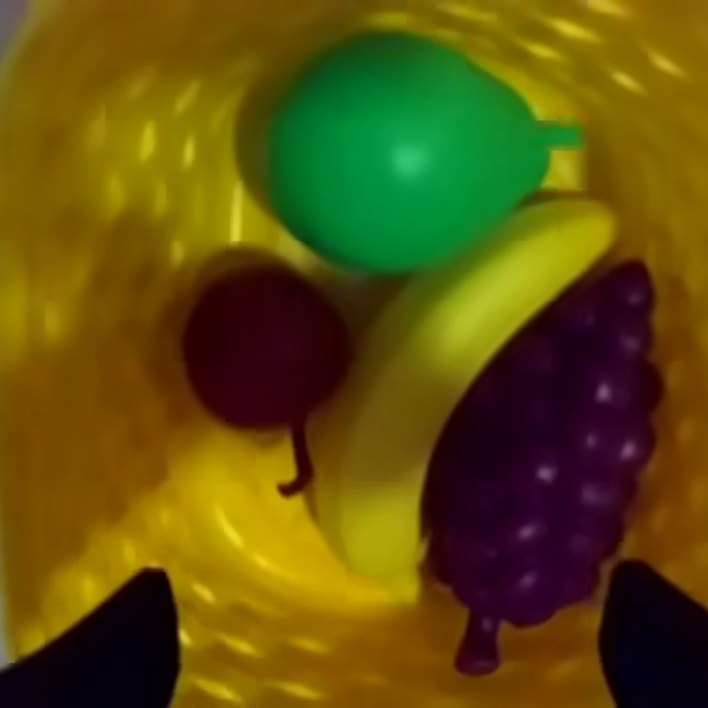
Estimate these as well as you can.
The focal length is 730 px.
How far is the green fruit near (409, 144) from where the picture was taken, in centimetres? In camera coordinates, the green fruit near (409, 144) has a depth of 17.1 cm.
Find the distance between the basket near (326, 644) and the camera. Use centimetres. From the lens, the basket near (326, 644) is about 23.5 cm away.
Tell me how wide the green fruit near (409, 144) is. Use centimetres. A grasp on the green fruit near (409, 144) requires a jaw opening of about 6.6 cm.
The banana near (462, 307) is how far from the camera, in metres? The camera is separated from the banana near (462, 307) by 0.200 m.
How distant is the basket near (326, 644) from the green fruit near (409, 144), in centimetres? The Euclidean distance from the green fruit near (409, 144) to the basket near (326, 644) measures 16.5 cm.
